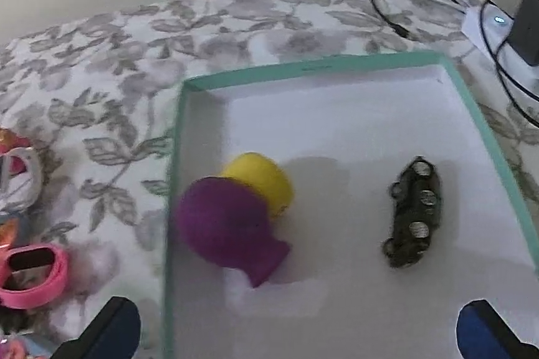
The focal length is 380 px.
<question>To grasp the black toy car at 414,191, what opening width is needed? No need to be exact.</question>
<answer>3 cm</answer>
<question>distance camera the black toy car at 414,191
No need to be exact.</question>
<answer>22 cm</answer>
